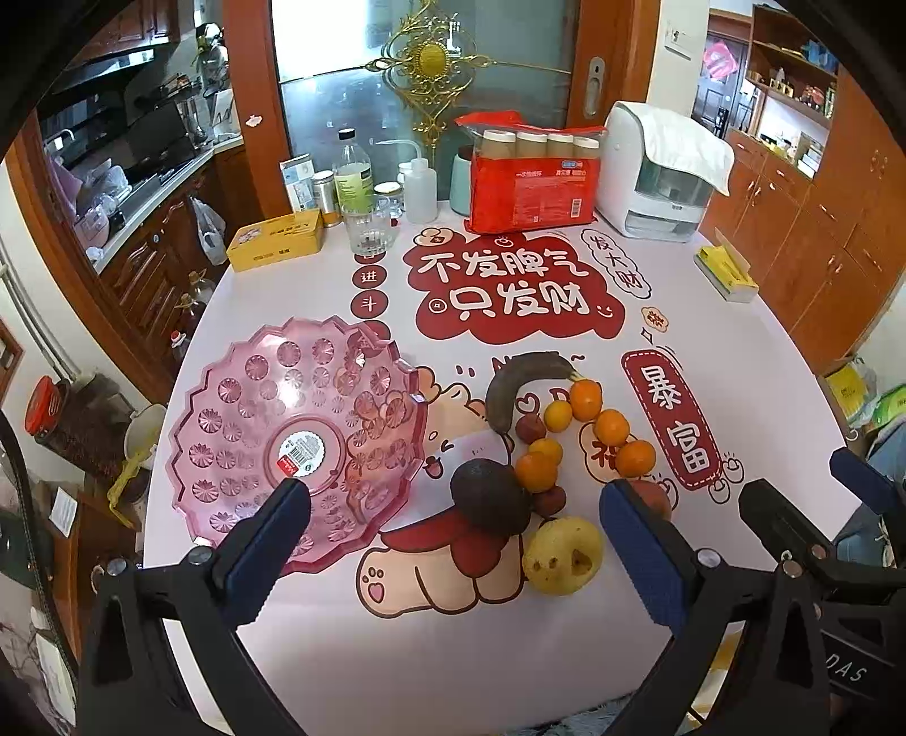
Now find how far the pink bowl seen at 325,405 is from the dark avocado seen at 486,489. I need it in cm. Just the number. 20.6
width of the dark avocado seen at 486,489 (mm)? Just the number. 55
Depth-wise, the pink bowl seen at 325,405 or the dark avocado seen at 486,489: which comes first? dark avocado
